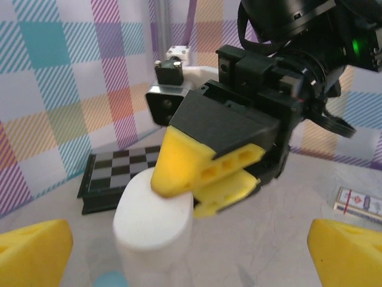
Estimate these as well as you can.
Question: distance camera the case at (x=154, y=221)
(A) 59 millimeters
(B) 117 millimeters
(C) 232 millimeters
Answer: (B)

Question: Point (x=246, y=157) is how far from the camera?
(A) 207 millimeters
(B) 89 millimeters
(C) 58 millimeters
(D) 136 millimeters
Answer: (D)

Question: Estimate how far point (x=323, y=150) lies from the case at (x=154, y=221) in the physical scene.
(A) 189 millimeters
(B) 361 millimeters
(C) 689 millimeters
(D) 1313 millimeters
Answer: (C)

